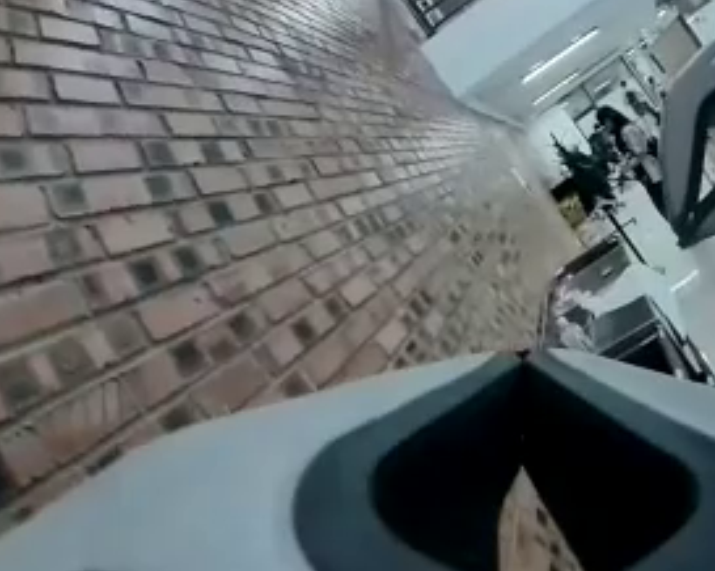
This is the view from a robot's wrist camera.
Input: Calculate the distance from the surface at (326, 320) to the surface at (703, 221). Use mm. Tell me briefly.
Output: Straight line: 676 millimeters.
Input: Is the surface at (441, 349) located more distant from the camera compared to the surface at (519, 305)? True or false?
Output: false
Input: Of the surface at (703, 221) and the surface at (161, 255), which has the smaller depth? Tell me briefly.
Output: I'd say the surface at (703, 221).
Input: How far into the scene is the surface at (407, 111), counting from the camera? Use mm. Tell me briefly.
Output: It's about 1818 millimeters away.
Input: What's the range from the camera to the surface at (297, 64)? Use mm. Tell me briefly.
Output: Roughly 1184 millimeters from the viewpoint.
Input: What's the camera's distance to the surface at (326, 320)? Use mm. Tell me briefly.
Output: It's about 779 millimeters away.
Input: Give an estimate of the distance between the surface at (519, 305) and the surface at (441, 349). Use mm. Tell me briefly.
Output: ~750 millimeters
